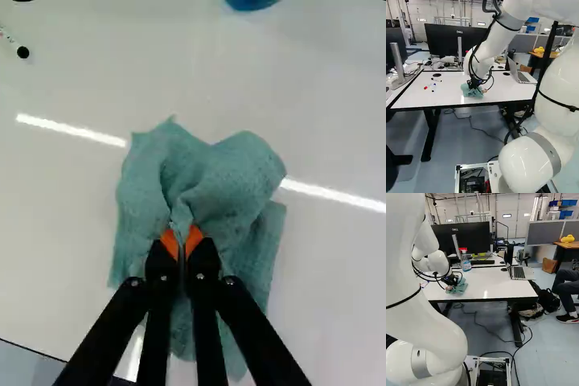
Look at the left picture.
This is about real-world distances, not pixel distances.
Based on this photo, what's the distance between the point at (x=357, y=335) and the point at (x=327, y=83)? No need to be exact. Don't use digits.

Thirty-one centimetres.

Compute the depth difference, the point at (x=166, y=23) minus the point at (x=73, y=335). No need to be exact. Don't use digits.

Eleven centimetres.

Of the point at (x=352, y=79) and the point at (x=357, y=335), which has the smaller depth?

The point at (x=357, y=335).

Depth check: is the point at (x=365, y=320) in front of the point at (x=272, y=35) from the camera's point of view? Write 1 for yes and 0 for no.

1

